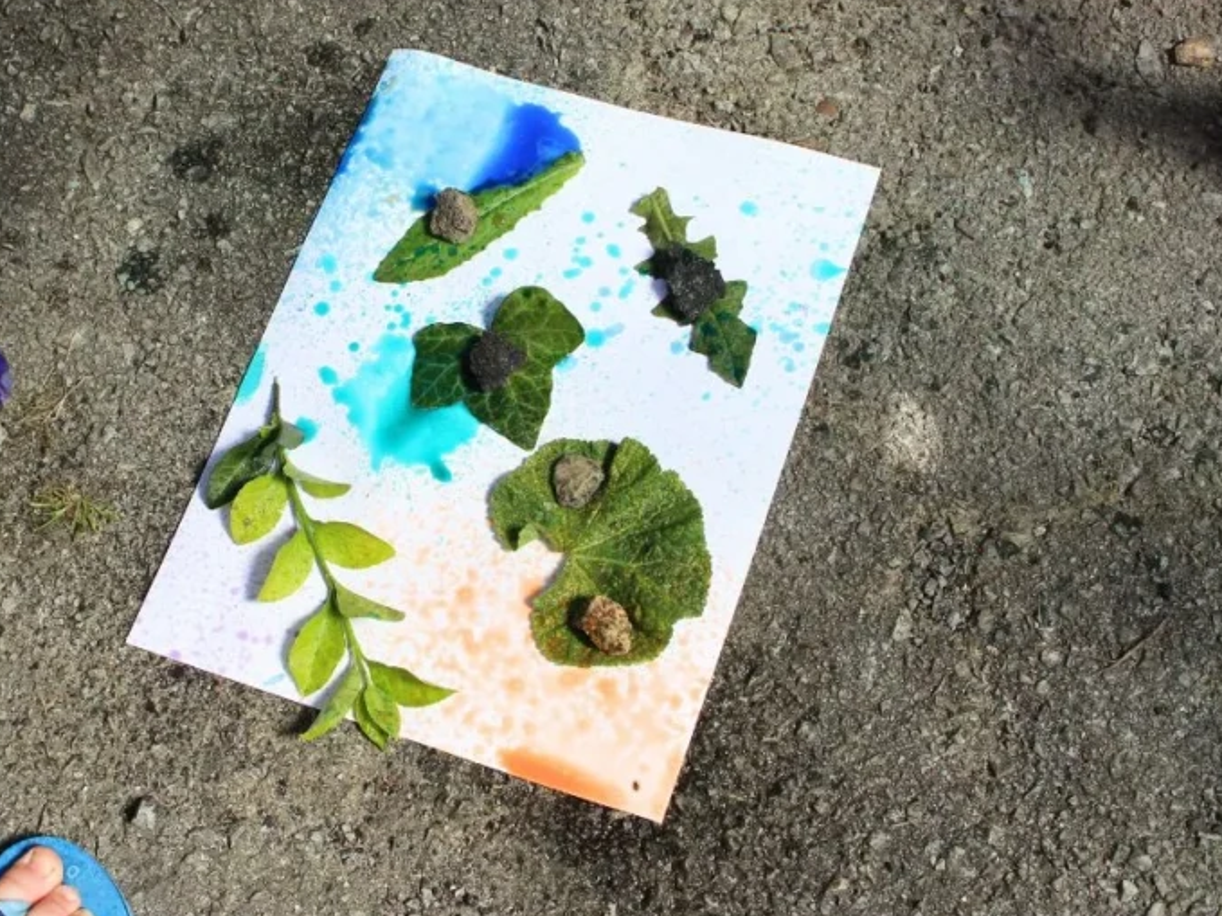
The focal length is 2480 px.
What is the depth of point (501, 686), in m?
1.02
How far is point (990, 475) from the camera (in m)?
1.03
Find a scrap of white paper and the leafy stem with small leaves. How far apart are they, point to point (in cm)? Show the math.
Scrap of white paper: pixel (594, 396), depth ≈ 106.3 cm
Leafy stem with small leaves: pixel (297, 560), depth ≈ 104.7 cm
Gap in the image plane ≈ 14.4 cm
Depth gap = 106.3 − 104.7 = 1.6 cm
Distance = √(gap in the image plane² + depth gap²) = √(14.4² + 1.6²) = 14.5 cm
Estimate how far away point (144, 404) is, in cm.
110.6
